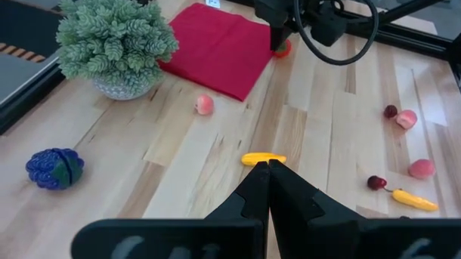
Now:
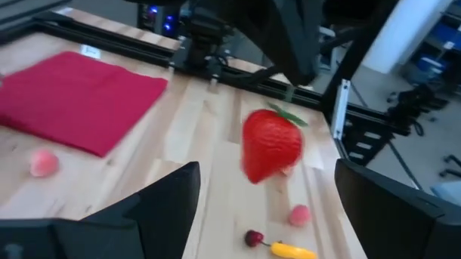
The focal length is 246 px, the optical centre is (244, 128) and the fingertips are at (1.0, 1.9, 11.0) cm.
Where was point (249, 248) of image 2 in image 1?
[371, 191]
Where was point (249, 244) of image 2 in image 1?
[372, 187]
